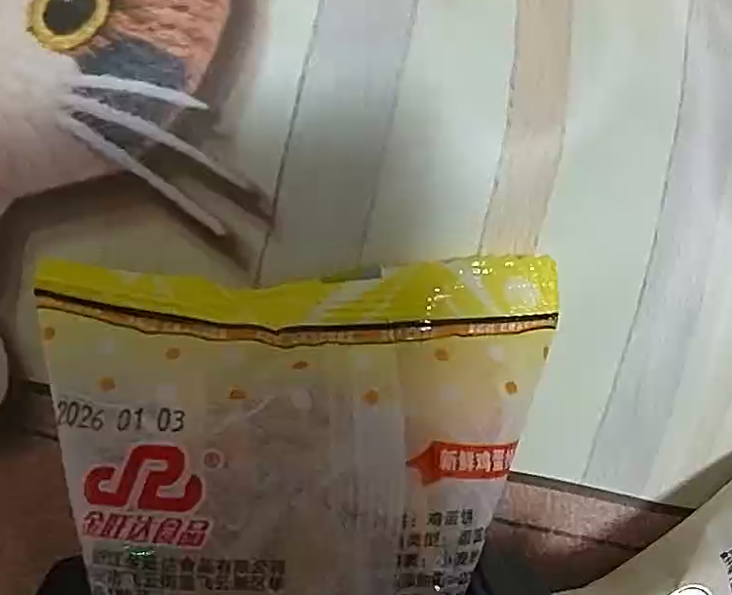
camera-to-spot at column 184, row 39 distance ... 4.0 inches.
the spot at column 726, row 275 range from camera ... 4.4 inches.
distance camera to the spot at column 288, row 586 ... 3.2 inches.
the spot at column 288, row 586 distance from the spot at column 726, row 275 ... 4.2 inches.
